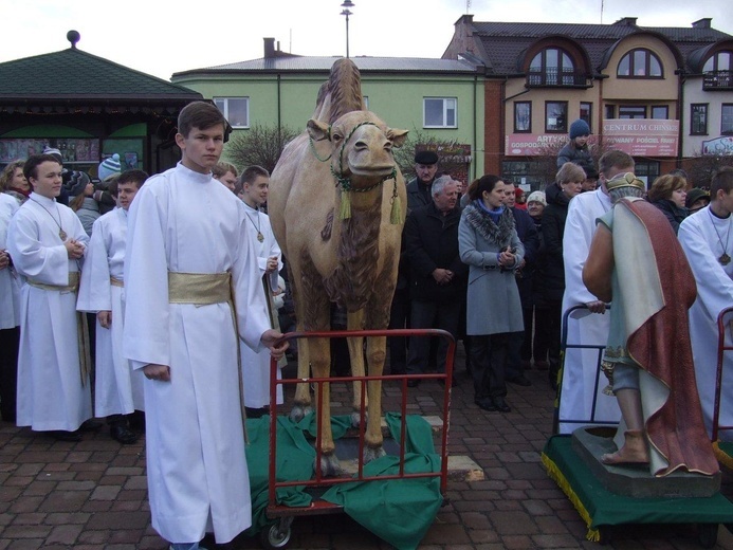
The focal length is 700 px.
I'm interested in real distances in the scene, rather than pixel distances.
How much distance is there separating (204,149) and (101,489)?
8.72ft

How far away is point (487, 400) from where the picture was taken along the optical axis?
685 cm

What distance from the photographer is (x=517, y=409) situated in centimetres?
686

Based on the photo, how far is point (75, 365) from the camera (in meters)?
6.00

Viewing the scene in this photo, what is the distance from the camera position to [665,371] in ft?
13.4

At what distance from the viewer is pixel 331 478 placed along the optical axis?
430 centimetres

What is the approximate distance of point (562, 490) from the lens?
486cm

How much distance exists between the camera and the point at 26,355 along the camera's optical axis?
597 cm

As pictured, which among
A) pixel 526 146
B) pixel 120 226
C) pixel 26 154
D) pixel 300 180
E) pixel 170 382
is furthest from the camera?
pixel 526 146

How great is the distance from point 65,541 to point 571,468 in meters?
3.15

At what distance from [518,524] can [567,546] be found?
364 millimetres

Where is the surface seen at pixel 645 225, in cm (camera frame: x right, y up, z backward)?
(168, 30, -421)

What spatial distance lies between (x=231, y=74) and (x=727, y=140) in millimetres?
24530

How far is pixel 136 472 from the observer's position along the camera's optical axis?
5266 millimetres

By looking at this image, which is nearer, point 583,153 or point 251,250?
point 251,250

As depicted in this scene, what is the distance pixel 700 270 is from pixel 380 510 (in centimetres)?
315

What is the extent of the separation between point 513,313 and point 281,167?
2.64m

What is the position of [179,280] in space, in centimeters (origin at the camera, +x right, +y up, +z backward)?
(-101, -3, -378)

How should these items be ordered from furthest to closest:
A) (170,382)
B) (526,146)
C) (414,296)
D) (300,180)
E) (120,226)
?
(526,146) > (414,296) > (120,226) > (300,180) > (170,382)

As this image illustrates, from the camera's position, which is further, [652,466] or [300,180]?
[300,180]

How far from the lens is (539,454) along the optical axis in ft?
18.6

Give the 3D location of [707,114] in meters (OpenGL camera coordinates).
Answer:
(18.06, 8.50, -37.25)

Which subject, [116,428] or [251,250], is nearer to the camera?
[251,250]
